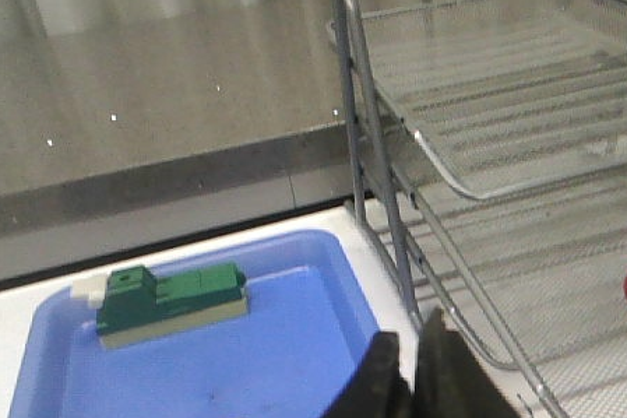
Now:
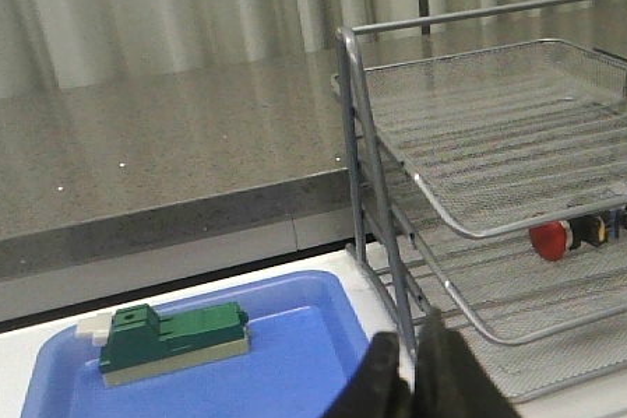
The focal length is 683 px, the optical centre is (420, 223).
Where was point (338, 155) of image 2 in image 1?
[336, 108]
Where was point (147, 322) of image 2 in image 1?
[143, 283]
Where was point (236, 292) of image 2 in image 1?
[234, 252]
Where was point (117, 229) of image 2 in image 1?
[110, 187]
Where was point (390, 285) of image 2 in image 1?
[390, 245]
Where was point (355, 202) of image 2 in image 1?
[353, 157]
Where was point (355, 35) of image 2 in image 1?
out of view
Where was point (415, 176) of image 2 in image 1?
[415, 134]
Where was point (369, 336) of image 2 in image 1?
[369, 296]
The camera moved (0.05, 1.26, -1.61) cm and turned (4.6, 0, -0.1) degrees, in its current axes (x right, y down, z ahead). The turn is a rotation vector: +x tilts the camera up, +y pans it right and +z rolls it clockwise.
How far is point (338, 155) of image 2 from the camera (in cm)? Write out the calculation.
Match in image 1: (336, 108)
Lens distortion: small
With the camera's turn undone = (336, 108) rotated by (-4.6, 0, 0.1) degrees = (337, 164)
Shift in y = 164 - 155 = 9 px, too small to triangulate
Estimated depth ≈ 76.5 cm
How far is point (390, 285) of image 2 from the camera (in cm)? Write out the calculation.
Match in image 1: (390, 245)
Lens distortion: small
With the camera's turn undone = (390, 245) rotated by (-4.6, 0, 0.1) degrees = (390, 300)
Shift in y = 300 - 285 = 15 px
Pixels from centre = 300 - 223 = 77 px
Depth = (focal length * move down - pixels from centre * move ahead) / shift = (683 * 1.26 - 77 * (-1.61)) / 15 = (860.58 - (-123.97)) / 15 = 984.55 / 15 = 65.6 cm
